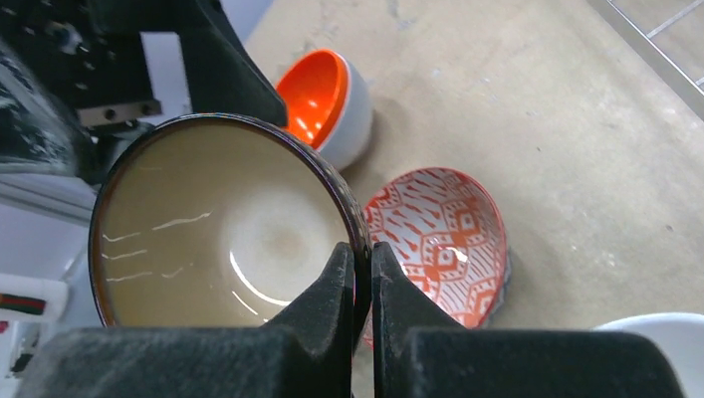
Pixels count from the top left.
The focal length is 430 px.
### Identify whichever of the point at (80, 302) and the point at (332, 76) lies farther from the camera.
the point at (80, 302)

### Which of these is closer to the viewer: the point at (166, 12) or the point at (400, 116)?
the point at (166, 12)

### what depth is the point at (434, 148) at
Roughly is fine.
349 millimeters

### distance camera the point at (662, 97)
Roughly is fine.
243 millimeters

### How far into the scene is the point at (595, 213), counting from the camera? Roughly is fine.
246 millimeters

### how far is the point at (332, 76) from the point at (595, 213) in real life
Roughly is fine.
242 millimeters

